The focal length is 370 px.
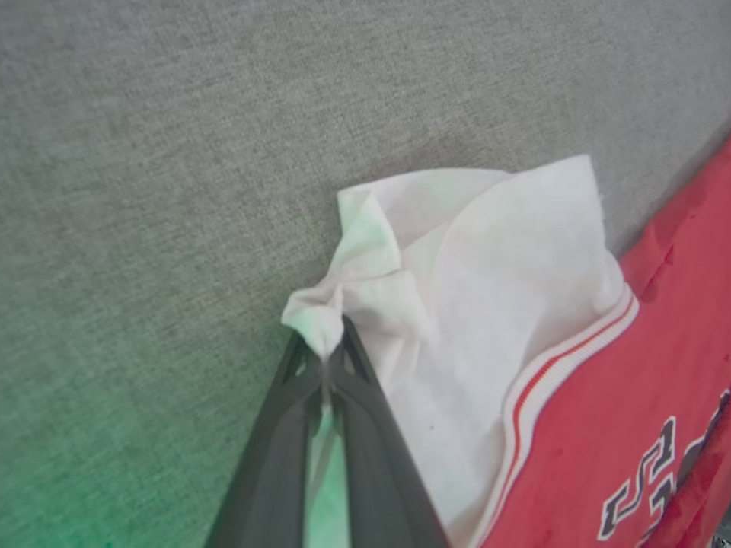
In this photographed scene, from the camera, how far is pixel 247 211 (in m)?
0.090

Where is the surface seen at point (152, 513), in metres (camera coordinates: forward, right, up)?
(0.076, -0.047, -0.054)

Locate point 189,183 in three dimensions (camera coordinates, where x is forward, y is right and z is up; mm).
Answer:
(84, -41, 21)

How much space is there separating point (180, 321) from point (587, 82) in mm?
193

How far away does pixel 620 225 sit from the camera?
0.181 m

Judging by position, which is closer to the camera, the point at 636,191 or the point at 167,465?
the point at 167,465

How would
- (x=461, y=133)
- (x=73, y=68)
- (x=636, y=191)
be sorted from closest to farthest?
(x=73, y=68) → (x=461, y=133) → (x=636, y=191)

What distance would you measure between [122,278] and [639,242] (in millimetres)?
215

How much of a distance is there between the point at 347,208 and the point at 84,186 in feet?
0.200

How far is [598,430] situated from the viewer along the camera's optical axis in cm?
16.0

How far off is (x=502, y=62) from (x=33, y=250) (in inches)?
6.22

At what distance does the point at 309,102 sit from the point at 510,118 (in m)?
0.081

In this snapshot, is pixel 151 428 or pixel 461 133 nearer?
pixel 151 428

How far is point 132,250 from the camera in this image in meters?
0.076

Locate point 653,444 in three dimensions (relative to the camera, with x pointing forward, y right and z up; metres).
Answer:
(0.186, 0.142, -0.084)

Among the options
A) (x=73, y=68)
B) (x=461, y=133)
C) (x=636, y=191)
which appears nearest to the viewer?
(x=73, y=68)

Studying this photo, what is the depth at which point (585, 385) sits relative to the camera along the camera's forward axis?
15.5cm

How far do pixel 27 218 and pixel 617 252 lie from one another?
0.697 feet

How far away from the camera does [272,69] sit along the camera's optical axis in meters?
0.097

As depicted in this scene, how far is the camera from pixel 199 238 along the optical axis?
0.084 metres

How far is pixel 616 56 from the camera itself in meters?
0.190

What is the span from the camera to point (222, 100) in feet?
0.293

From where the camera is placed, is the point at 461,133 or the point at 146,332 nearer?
the point at 146,332
